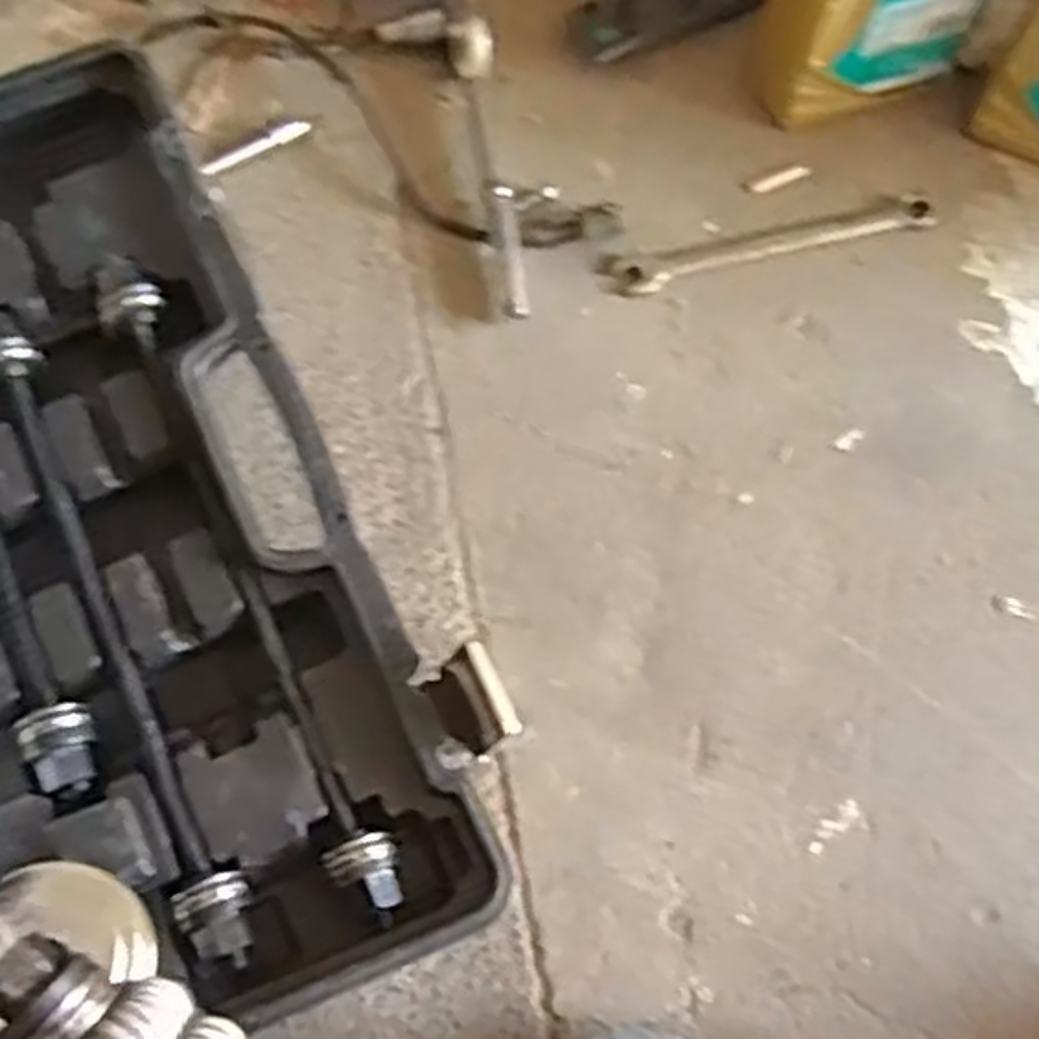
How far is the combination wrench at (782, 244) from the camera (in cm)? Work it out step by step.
Edges: (608, 280), (934, 210)
True size across the view ≈ 19.2 cm
Size in the image = sqrt((934 - 608)^2 + (280 - 210)^2) = 333 px
Focal length ≈ 1220 px
Distance from the camera = focal length * true size / size in the image = 1220 * 19.2 / 333 = 70.3 cm
